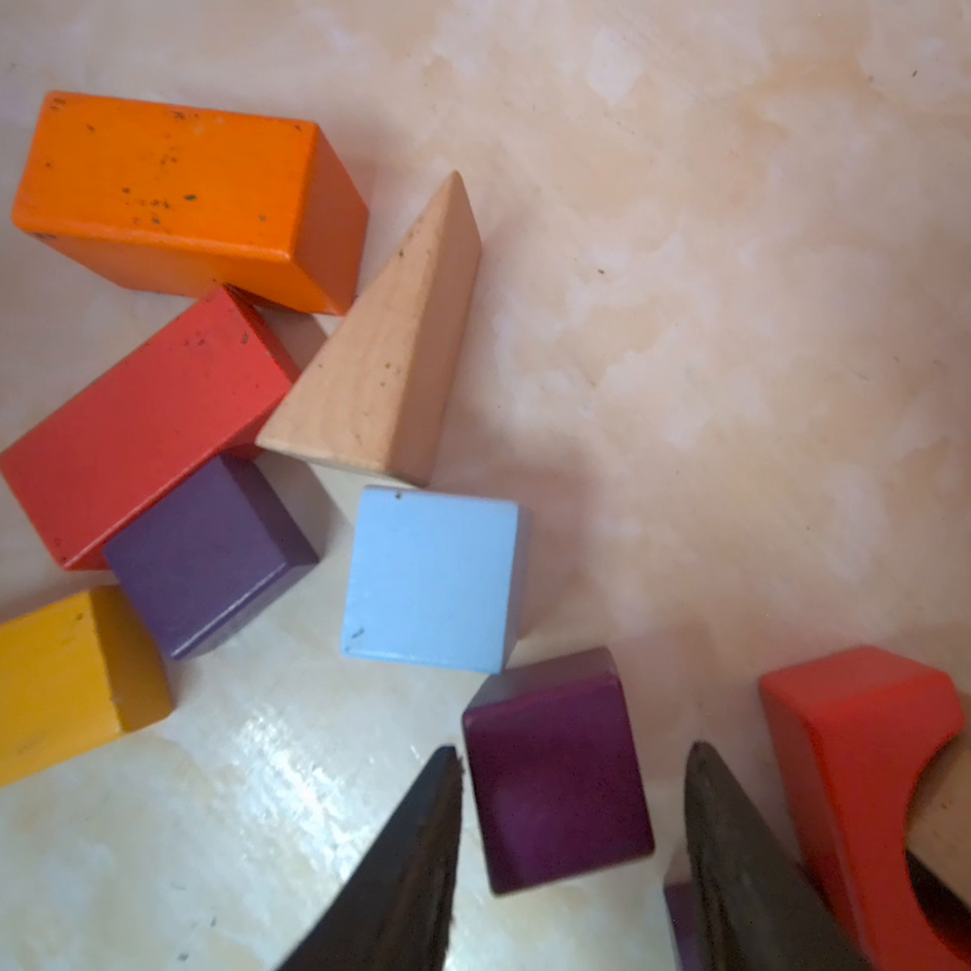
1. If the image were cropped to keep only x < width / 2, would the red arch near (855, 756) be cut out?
yes
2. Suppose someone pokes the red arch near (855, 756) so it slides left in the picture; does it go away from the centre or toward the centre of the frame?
toward the centre
